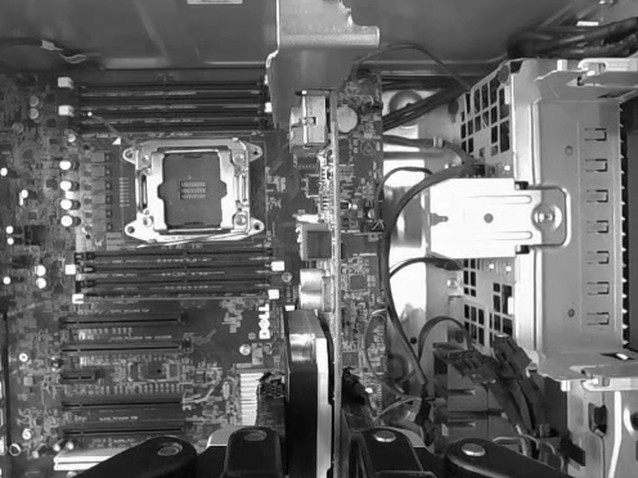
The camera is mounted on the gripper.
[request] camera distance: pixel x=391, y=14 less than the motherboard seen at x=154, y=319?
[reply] yep
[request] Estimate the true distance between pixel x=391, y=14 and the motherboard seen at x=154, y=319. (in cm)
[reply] 26.1
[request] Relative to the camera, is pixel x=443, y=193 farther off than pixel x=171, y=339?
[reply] nope
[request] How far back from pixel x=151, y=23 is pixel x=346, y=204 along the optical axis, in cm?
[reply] 7.9
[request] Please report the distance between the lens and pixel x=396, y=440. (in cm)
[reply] 10.8
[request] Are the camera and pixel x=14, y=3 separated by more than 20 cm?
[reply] yep
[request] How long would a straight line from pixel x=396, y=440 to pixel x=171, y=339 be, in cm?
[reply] 29.5
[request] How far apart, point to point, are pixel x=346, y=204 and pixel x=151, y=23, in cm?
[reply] 17.8
